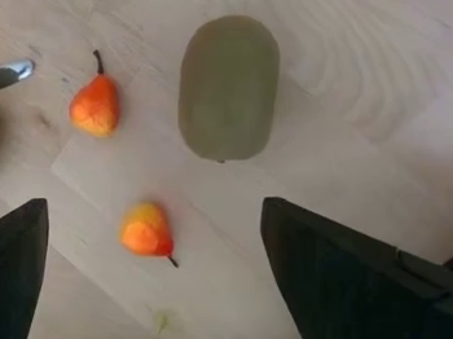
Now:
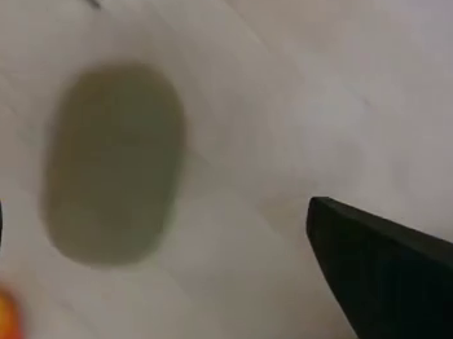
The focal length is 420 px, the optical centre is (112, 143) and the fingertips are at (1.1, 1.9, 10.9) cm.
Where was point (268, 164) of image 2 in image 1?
[357, 88]
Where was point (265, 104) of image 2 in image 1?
[350, 38]
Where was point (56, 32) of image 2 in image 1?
[182, 8]
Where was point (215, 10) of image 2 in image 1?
out of view
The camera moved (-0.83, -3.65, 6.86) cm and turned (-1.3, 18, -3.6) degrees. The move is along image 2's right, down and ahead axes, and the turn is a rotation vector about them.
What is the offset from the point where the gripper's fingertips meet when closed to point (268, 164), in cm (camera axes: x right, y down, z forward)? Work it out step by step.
Match in image 1: (357, 88)
Lens distortion: small
Without the rotation = (357, 88) rotated by (1.3, -18, 3.6) degrees = (206, 95)
Disparity in y = 95 - 164 = -69 px
Pixels from centre = 95 - 143 = -48 px
Depth = (focal length * move down - pixels from centre * move ahead) / disparity = (420 * (-3.65) - (-48) * 6.86) / (-69) = (-1533 - (-329.28)) / (-69) = -1203.72 / (-69) = 17.4 cm
Right of the camera = (x - centre x) * depth / focal length = (268 - 112) * 17.4 / 420 = 6.5 cm
Down from the camera = (y - centre y) * depth / focal length = (164 - 143) * 17.4 / 420 = 0.9 cm
From the fingertips = (right, down, depth) - fingertips = (6.5, 0.9, 17.4) - (1.1, 1.9, 10.9) = (5.4, -1.0, 6.5) cm
If I closed now, would that point be between the fingertips? no
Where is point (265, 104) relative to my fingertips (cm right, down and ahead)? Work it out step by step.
Match in image 1: (350, 38)
Lens distortion: small
Without the rotation = (350, 38) rotated by (1.3, -18, 3.6) degrees = (204, 50)
Disparity in x = 204 - 265 = -61 px
Pixels from centre = 204 - 112 = 92 px
Depth = (focal length * move right - pixels from centre * move ahead) / disparity = (420 * (-0.83) - 92 * 6.86) / (-61) = (-348.6 - 631.12) / (-61) = -979.72 / (-61) = 16.1 cm
Right of the camera = (x - centre x) * depth / focal length = (265 - 112) * 16.1 / 420 = 5.9 cm
Down from the camera = (y - centre y) * depth / focal length = (104 - 143) * 16.1 / 420 = -1.5 cm
From the fingertips = (right, down, depth) - fingertips = (5.9, -1.5, 16.1) - (1.1, 1.9, 10.9) = (4.8, -3.4, 5.2) cm
If I closed now, would that point be between the fingertips? no
